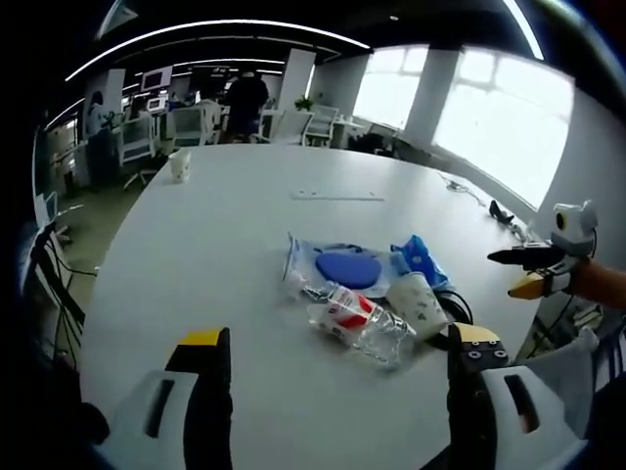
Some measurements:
nearer the camera? the tipped paper cup located at <416, 305> or point <406, 222> -> The tipped paper cup located at <416, 305>.
In this picture, how far from the camera is the lone paper cup located at <179, 164>, in mm? -> 432 mm.
At what distance from the camera does the crumpled blue pack located at <416, 259> appear, in mm? -> 386 mm.
